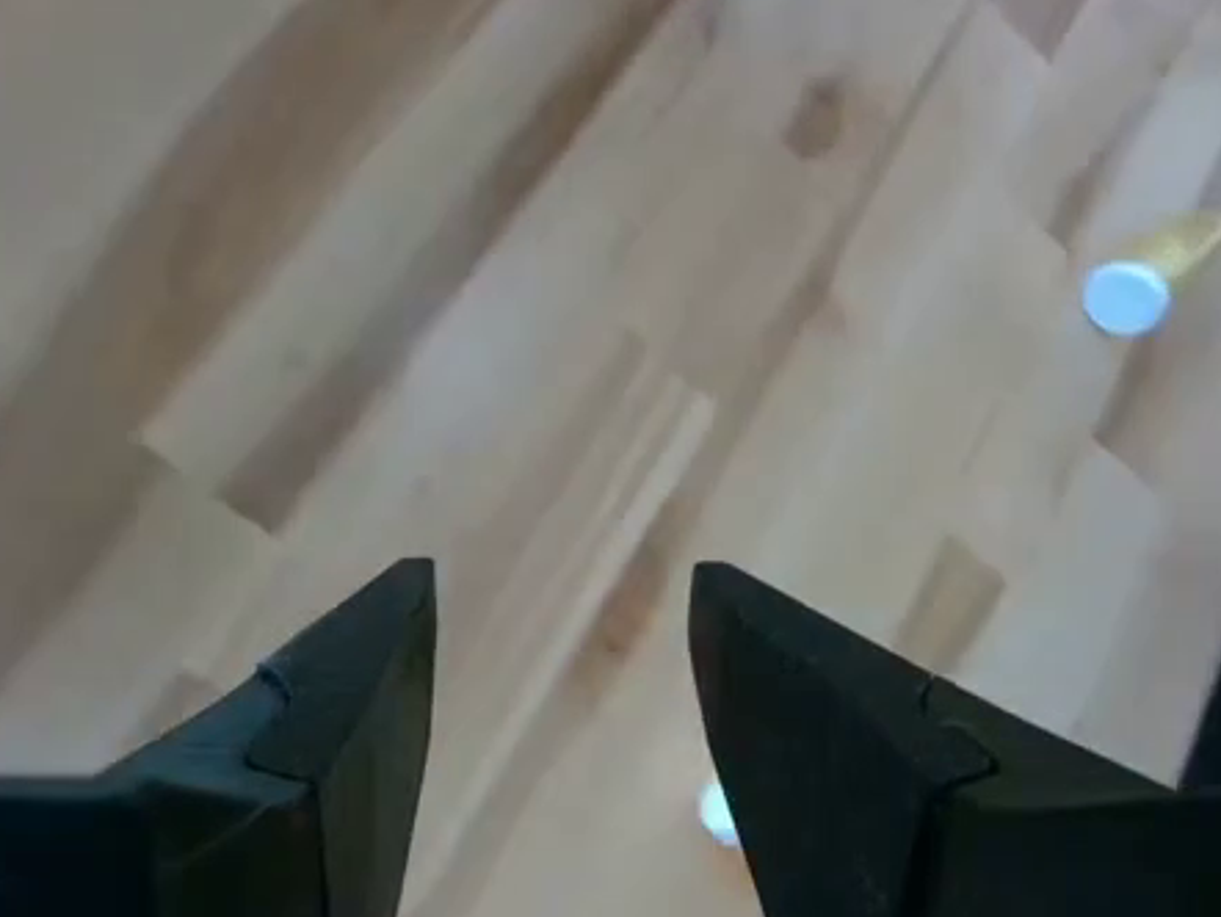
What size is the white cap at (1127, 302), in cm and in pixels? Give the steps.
True size ≈ 2.7 cm
Opposite edges: (1127, 263), (1127, 335)
Size in the image = 335 - 263 = 72 px
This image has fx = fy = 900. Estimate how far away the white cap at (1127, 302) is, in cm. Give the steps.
Depth = focal length * true size / size in the image = 900 * 2.7 / 72 = 33.8 cm
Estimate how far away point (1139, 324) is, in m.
0.328
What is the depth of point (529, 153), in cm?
27.7
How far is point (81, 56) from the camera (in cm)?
24.0
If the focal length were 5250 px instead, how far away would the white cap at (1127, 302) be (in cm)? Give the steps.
Depth = focal length * true size / size in the image = 5250 * 2.7 / 72 = 196.9 cm
